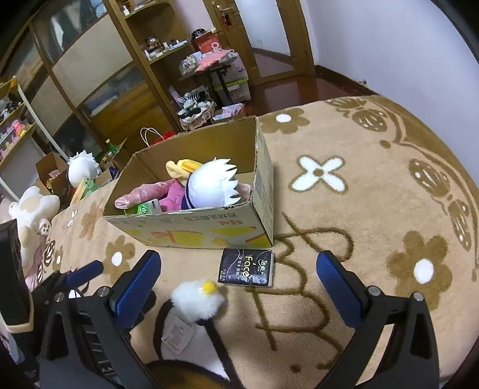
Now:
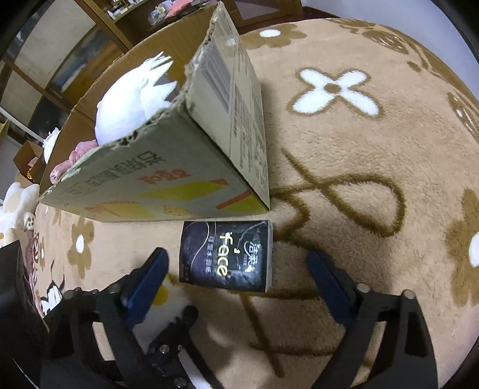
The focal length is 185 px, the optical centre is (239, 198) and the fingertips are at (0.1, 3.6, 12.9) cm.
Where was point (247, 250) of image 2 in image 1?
[260, 263]
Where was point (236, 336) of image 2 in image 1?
[247, 319]
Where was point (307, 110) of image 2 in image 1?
[299, 188]
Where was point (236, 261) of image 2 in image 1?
[254, 268]
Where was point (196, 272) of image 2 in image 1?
[230, 275]
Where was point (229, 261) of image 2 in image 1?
[250, 269]
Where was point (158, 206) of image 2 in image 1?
[213, 237]
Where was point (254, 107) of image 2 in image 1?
[269, 189]
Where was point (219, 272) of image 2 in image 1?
[244, 274]
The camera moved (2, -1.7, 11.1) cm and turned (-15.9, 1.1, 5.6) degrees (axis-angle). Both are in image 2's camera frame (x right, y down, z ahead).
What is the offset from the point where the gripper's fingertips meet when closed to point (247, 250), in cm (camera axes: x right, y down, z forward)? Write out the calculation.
In image 1: (260, 263)
Lens distortion: too large to triangulate
Estimated depth ≈ 11.1 cm
Right of the camera = (x - centre x) * depth / focal length = (247 - 239) * 11.1 / 185 = 0.5 cm
Down from the camera = (y - centre y) * depth / focal length = (250 - 198) * 11.1 / 185 = 3.1 cm
From the fingertips = (right, down, depth) - fingertips = (0.5, 3.1, 11.1) - (0.1, 3.6, 12.9) = (0.4, -0.5, -1.8) cm
Between the fingers? yes
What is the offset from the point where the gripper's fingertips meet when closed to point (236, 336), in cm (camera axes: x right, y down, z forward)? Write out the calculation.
In image 1: (247, 319)
Lens distortion: significant, but it mostly cancels in the depth
With the camera's turn undone = (247, 319) rotated by (15.9, -1.1, -5.6) degrees = (251, 255)
Disparity in y = 255 - 336 = -81 px
Pixels from centre = 255 - 198 = 57 px
Depth = (focal length * move down - pixels from centre * move ahead) / disparity = (185 * (-1.7) - 57 * 11.1) / (-81) = (-314.5 - 632.7) / (-81) = -947.2 / (-81) = 11.7 cm
Right of the camera ≈ -0.2 cm
Down from the camera ≈ 10.9 cm
From the fingertips = (right, down, depth) - fingertips = (-0.2, 10.9, 11.7) - (0.1, 3.6, 12.9) = (-0.3, 7.3, -1.2) cm
Between the fingers? no
